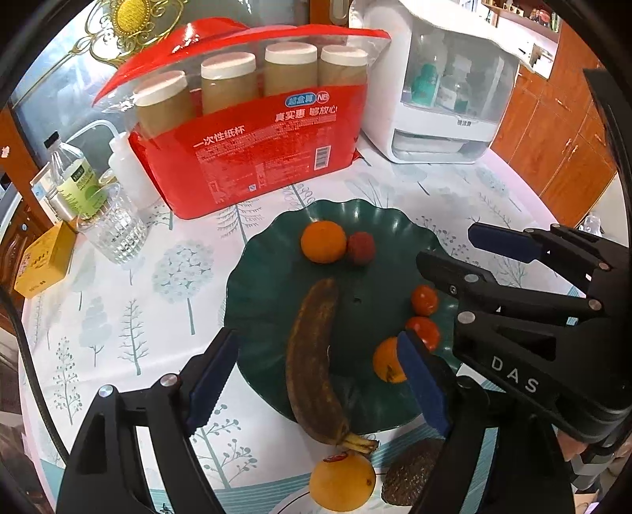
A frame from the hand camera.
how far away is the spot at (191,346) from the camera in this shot 0.21 m.
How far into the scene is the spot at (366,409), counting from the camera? 0.18 m.
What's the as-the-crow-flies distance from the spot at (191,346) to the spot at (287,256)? 0.14 m.
